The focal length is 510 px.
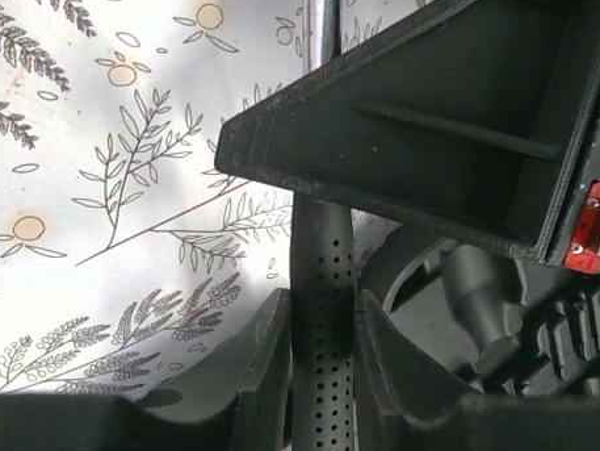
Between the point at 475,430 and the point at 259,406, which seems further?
the point at 259,406

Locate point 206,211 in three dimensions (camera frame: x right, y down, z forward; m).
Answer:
(-0.033, -0.005, 0.186)

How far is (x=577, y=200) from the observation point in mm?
103

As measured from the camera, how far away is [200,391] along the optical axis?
7.6cm

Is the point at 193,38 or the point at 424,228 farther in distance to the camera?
the point at 193,38

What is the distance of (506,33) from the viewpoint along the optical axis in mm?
110

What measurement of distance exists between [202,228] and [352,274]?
7.0 cm

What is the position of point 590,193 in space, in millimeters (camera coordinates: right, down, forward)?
(61, -7, 102)

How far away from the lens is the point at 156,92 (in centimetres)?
16.8

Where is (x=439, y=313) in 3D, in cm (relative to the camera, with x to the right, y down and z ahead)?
(6.4, 4.0, 22.9)

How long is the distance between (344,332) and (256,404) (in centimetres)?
6.9

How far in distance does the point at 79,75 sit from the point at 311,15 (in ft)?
0.245

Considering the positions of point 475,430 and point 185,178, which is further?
point 185,178

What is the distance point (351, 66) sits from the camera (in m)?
0.116

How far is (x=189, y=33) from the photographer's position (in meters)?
0.166

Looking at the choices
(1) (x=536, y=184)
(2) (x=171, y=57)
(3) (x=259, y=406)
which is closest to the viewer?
(3) (x=259, y=406)

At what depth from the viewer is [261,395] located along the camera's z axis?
0.076 metres

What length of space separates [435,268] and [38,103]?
0.534 feet

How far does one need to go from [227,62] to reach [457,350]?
0.166 metres

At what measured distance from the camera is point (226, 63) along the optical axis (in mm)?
174

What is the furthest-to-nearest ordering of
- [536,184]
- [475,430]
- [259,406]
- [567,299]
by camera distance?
1. [567,299]
2. [536,184]
3. [259,406]
4. [475,430]

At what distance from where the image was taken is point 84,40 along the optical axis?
15.5cm
